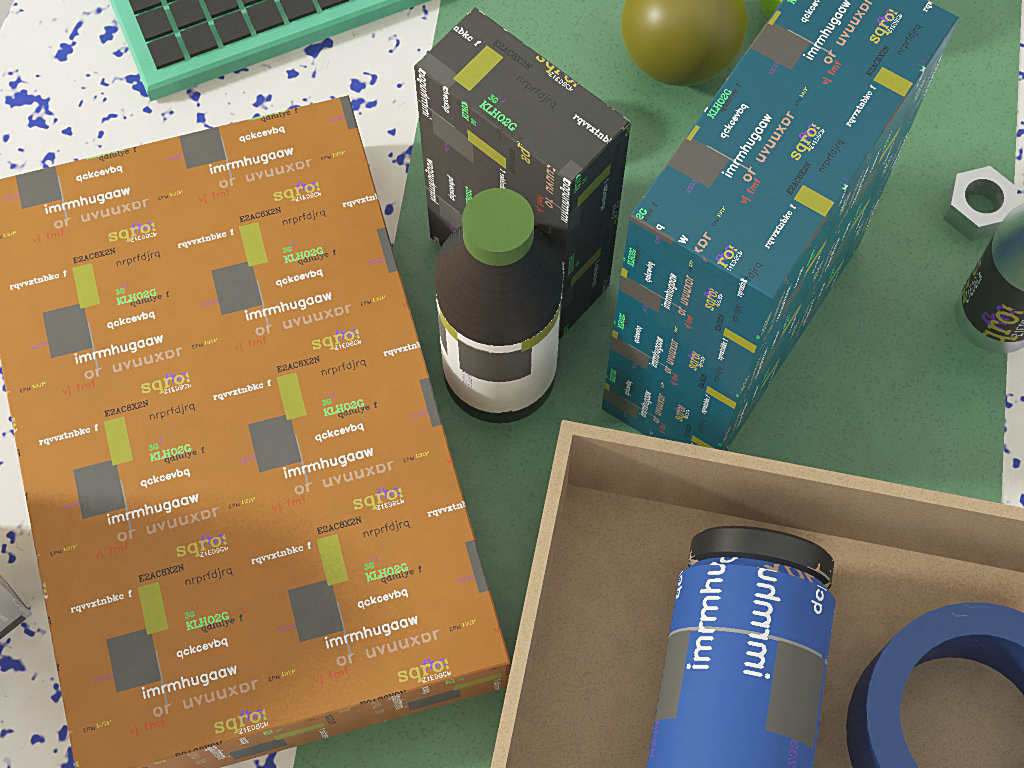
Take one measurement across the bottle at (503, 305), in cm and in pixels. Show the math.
Physical span ≈ 5.5 cm
Edge pixels: (437, 305), (560, 305)
Apparent span = 560 − 437 = 123 px
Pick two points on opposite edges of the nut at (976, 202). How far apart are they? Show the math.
Physical span ≈ 3.6 cm
Edge pixels: (957, 229), (998, 173)
Apparent span = √((998 − 957)² + (229 − 173)²) = 69 px
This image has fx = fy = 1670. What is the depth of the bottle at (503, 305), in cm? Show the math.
Depth = focal length × physical span ÷ apparent span = 1670 × 5.5 ÷ 123 = 74.7 cm
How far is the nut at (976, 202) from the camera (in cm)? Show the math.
Depth = focal length × physical span ÷ apparent span = 1670 × 3.6 ÷ 69 = 87.1 cm
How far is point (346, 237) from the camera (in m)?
0.819
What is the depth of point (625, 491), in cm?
81.7
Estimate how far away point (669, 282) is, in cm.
67.4
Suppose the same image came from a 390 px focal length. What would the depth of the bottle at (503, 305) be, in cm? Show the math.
Depth = focal length × physical span ÷ apparent span = 390 × 5.5 ÷ 123 = 17.4 cm
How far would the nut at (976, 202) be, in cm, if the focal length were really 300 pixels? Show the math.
Depth = focal length × physical span ÷ apparent span = 300 × 3.6 ÷ 69 = 15.7 cm
